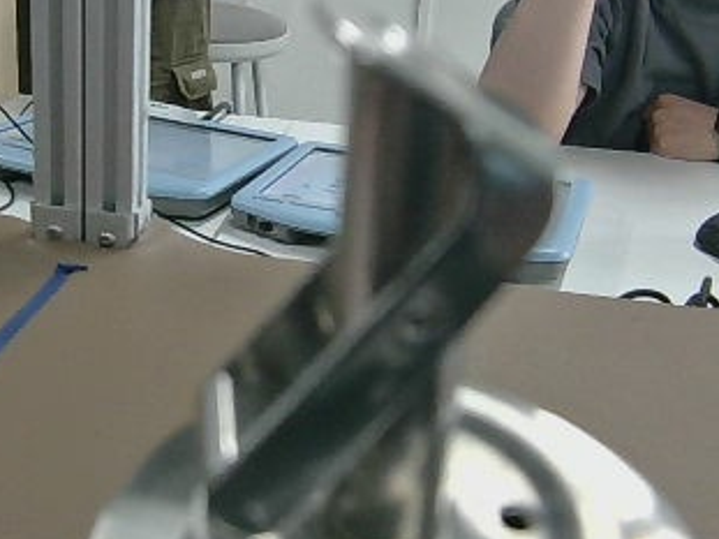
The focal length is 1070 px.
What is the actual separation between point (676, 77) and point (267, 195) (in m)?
0.579

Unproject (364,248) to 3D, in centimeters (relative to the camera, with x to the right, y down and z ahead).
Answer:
(0.1, -0.3, 14.5)

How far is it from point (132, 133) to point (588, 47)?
2.548 feet

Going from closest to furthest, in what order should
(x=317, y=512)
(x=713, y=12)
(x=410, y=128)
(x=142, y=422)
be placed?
(x=410, y=128) < (x=317, y=512) < (x=142, y=422) < (x=713, y=12)

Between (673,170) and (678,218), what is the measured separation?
0.171m

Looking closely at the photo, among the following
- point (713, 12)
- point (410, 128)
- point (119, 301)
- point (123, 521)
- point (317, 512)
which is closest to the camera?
point (410, 128)

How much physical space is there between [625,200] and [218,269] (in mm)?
618

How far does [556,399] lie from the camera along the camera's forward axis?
0.519 m

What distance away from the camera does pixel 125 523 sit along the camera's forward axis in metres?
0.191

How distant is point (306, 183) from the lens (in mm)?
1007

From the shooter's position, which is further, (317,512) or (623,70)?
(623,70)

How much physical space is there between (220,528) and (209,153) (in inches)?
36.34

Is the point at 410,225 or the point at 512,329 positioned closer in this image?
the point at 410,225

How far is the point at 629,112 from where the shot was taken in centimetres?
130.5

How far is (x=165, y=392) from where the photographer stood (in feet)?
1.604

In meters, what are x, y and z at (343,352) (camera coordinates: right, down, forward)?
(-0.002, 0.011, 0.149)

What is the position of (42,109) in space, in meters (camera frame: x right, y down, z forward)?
(-0.180, -0.091, 0.592)

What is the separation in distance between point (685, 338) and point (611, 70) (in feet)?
2.498

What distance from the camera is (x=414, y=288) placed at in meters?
0.142

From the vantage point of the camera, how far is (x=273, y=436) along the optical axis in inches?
6.10

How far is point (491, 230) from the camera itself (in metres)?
0.138

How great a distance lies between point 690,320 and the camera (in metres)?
0.615

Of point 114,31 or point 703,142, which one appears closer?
point 114,31
